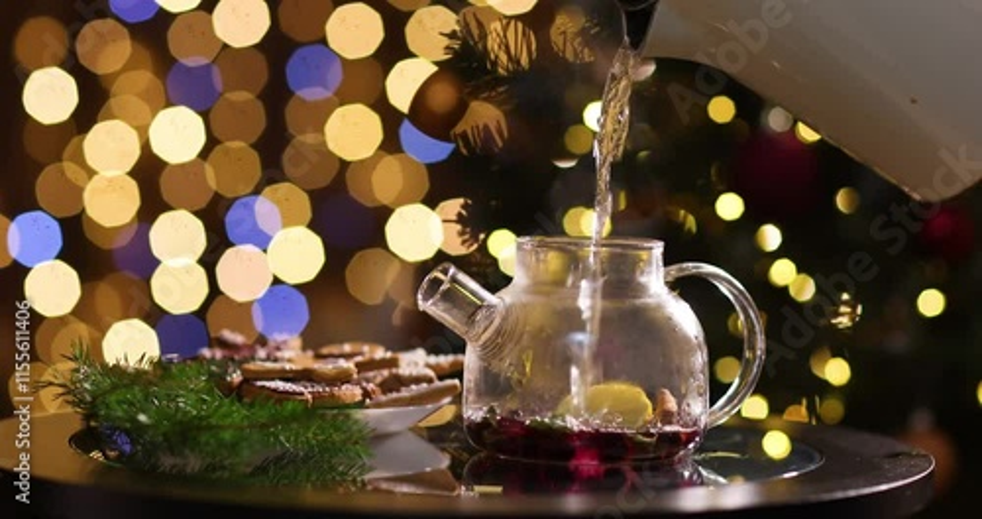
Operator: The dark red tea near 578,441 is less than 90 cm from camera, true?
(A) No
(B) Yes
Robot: A
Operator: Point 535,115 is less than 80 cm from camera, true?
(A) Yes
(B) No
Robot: B
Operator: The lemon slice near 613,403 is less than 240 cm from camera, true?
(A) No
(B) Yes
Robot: B
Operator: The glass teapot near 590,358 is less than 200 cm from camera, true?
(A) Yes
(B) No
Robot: A
